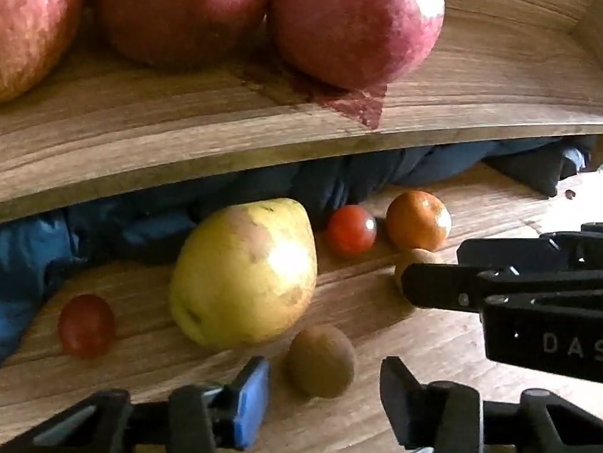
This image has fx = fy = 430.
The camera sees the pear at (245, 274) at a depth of 14 centimetres.
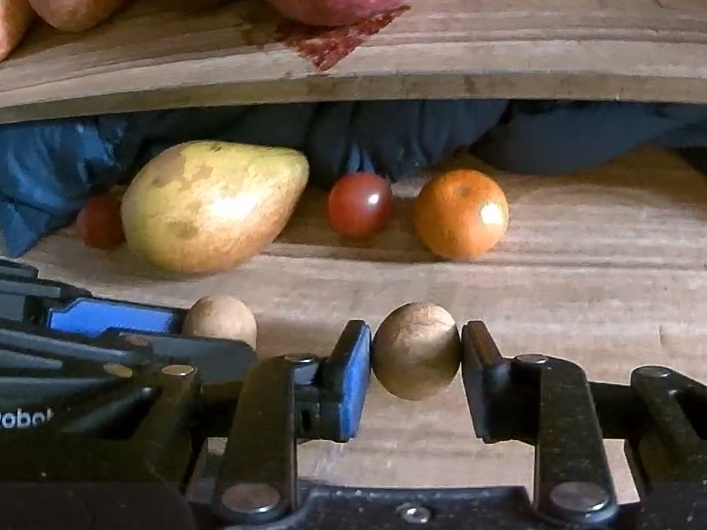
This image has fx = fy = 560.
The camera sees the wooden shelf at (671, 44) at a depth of 16 centimetres.
